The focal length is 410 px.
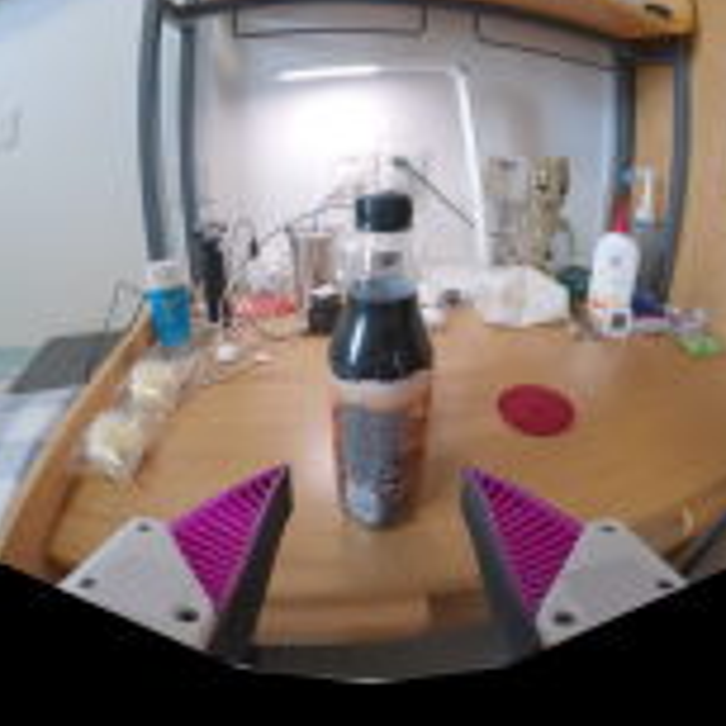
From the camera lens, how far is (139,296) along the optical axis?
29.62 inches

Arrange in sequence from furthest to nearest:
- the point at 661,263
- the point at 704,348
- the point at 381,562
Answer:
the point at 661,263, the point at 704,348, the point at 381,562

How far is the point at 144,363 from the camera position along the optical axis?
0.438 m

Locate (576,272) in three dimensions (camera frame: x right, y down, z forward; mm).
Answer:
(401, -159, 692)

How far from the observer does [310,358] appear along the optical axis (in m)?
0.538

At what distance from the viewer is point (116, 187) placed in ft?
2.114

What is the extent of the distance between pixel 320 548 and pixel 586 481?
0.239 m

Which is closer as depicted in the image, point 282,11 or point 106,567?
point 106,567

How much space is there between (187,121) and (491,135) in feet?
1.828

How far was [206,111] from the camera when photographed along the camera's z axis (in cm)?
60.5

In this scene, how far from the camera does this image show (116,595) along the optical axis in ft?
0.219

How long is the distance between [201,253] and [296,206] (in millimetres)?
239

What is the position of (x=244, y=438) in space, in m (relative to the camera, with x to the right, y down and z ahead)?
(-0.119, 0.079, 0.402)

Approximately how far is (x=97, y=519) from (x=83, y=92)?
30.05 inches

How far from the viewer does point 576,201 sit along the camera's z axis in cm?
74.3

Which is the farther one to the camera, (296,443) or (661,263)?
(661,263)

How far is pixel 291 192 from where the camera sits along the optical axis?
69.9 cm

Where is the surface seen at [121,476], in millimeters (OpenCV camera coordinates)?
(-220, 112, 323)

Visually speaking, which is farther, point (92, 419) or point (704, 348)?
point (704, 348)

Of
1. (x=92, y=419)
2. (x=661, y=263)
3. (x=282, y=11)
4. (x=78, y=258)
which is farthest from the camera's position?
(x=78, y=258)

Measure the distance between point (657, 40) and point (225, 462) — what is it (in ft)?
3.140

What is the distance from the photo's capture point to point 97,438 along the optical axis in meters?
0.324

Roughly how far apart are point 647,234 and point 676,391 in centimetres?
33.8
